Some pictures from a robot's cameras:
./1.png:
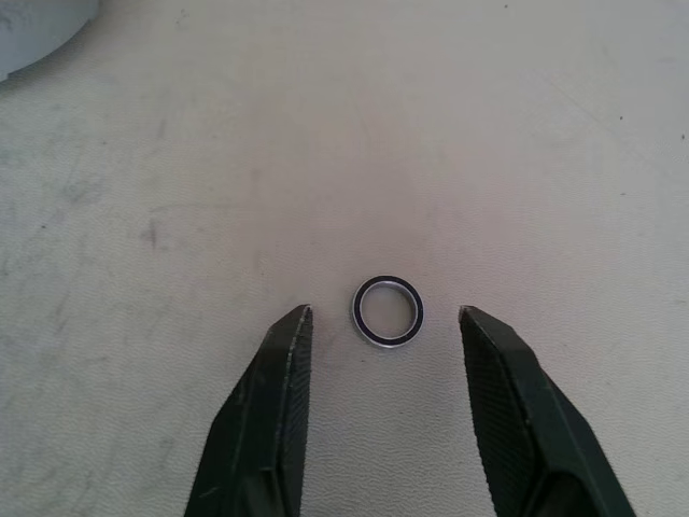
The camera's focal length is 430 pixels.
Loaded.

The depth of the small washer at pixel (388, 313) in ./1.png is 11.1 centimeters.
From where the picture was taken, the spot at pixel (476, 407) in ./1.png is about 8.7 centimeters away.
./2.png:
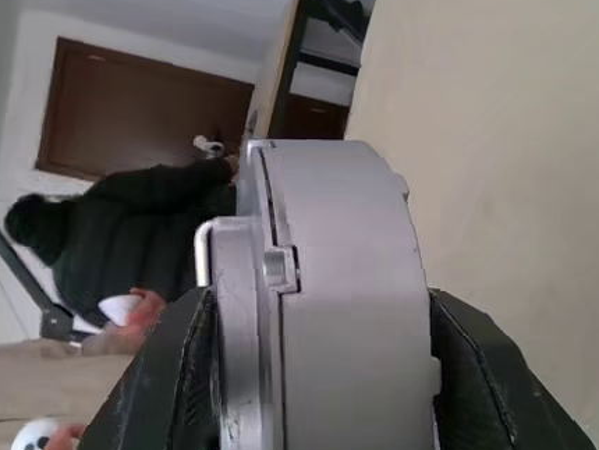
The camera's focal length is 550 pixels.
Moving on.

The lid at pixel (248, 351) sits 9.0 centimeters from the camera.
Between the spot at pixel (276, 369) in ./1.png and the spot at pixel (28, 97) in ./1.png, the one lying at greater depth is the spot at pixel (28, 97) in ./1.png.
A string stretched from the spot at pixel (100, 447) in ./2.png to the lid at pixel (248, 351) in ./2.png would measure 3.0 centimeters.
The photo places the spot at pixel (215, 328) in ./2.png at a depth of 9.3 centimeters.
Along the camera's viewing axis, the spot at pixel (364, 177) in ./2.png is 9.9 centimeters out.
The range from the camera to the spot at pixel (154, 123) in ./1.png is 13.2 centimeters.
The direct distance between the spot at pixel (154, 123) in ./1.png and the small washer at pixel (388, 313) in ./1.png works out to 9.3 centimeters.
